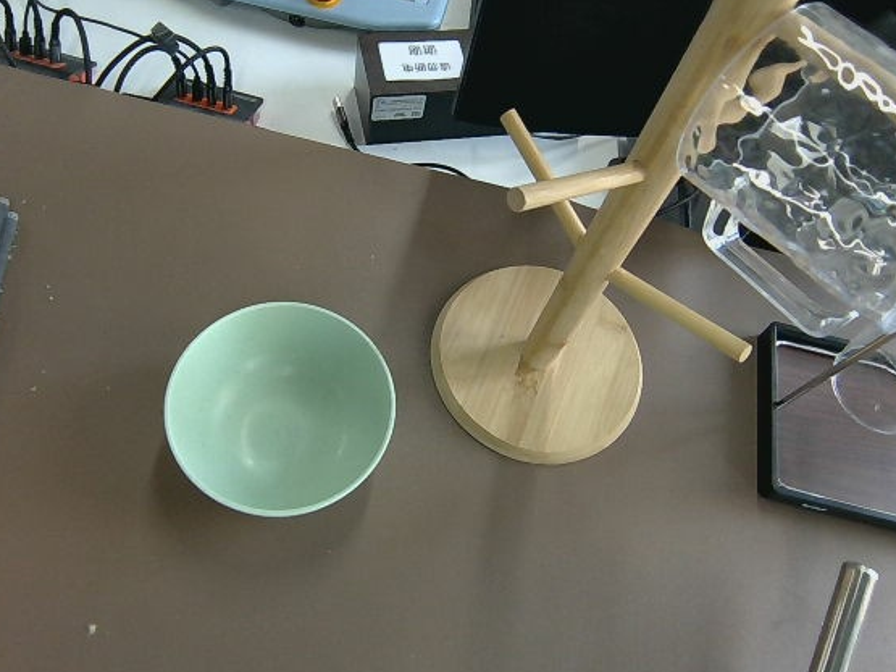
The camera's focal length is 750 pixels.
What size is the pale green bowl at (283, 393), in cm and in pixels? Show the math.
Real size ≈ 13.3 cm
Opposite edges: (165, 409), (394, 409)
Size in pixels = 394 − 165 = 229 px
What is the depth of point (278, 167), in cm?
59.2
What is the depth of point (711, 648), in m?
0.46
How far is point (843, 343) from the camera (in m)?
0.56
